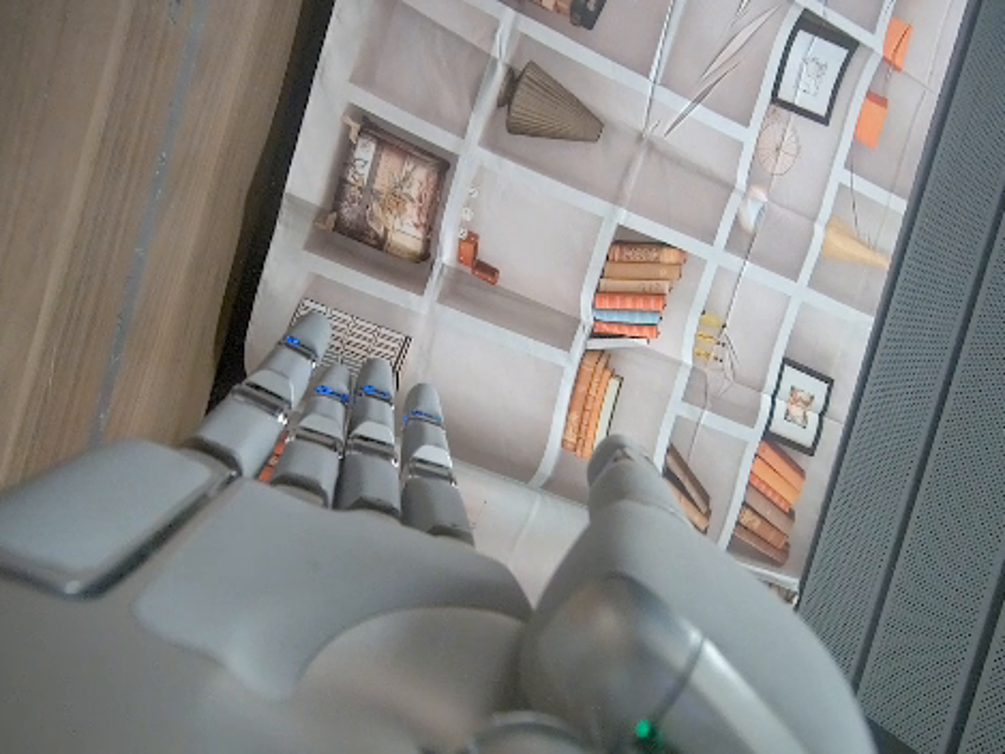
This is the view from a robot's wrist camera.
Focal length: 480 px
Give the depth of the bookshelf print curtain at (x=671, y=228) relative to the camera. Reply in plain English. Estimated at 640 millimetres.
